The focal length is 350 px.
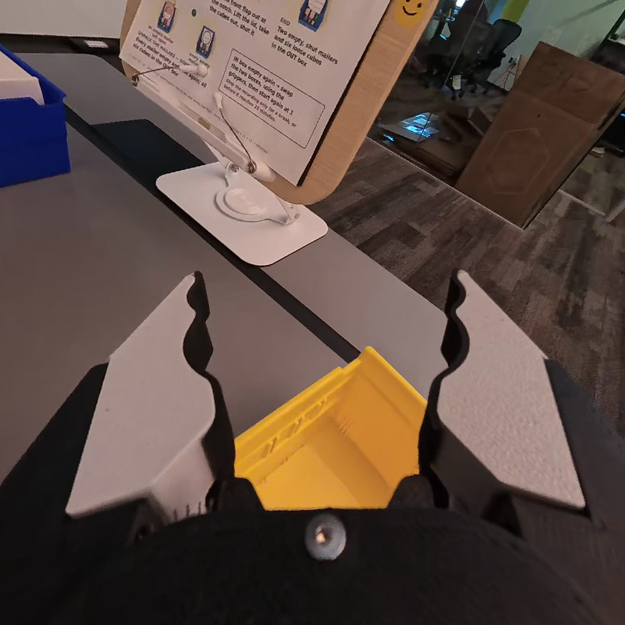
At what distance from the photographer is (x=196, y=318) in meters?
0.103

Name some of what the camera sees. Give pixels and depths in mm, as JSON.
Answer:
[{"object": "wooden board", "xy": [387, 69], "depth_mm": 271}, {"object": "grey table", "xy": [52, 285], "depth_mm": 361}, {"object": "dark mat", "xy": [141, 147], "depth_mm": 554}, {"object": "yellow bin", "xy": [333, 442], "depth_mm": 326}]

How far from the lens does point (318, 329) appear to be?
1.345 feet

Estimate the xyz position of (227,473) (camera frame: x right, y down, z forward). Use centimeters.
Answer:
(-1.9, 3.7, 8.3)

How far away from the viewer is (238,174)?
56.0 centimetres

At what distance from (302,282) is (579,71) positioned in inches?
93.13

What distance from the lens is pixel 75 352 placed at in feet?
1.063

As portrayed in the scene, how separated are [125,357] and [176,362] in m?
0.014

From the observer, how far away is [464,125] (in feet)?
9.361

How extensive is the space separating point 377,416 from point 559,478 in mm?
242

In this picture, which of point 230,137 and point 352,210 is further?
point 352,210

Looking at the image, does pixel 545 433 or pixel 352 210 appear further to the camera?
pixel 352 210

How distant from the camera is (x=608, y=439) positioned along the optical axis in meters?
0.066

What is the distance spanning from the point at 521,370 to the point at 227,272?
0.388 metres

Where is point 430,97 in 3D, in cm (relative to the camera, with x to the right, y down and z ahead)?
(151.5, -276.6, 422.4)

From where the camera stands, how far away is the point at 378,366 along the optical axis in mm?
272

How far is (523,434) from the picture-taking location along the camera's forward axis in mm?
68
